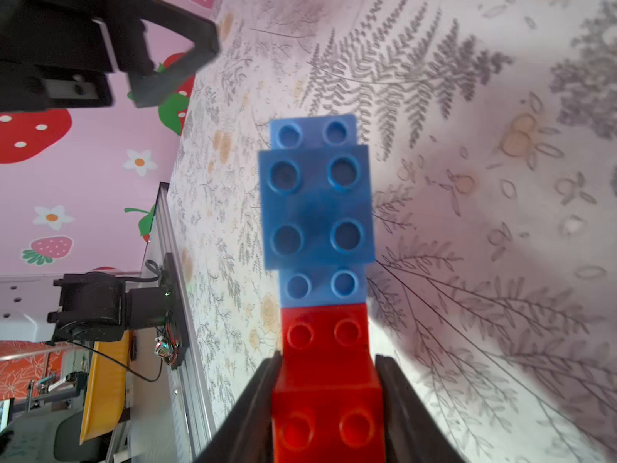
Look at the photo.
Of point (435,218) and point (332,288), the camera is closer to point (332,288).
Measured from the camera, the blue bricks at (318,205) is 8.2 centimetres away.
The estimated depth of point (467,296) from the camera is 11.3 centimetres.
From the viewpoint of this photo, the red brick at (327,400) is 7.1 centimetres away.
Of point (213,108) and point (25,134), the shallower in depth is point (213,108).
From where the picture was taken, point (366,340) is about 8.6 centimetres away.
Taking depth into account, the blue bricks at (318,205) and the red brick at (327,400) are 5.2 centimetres apart.
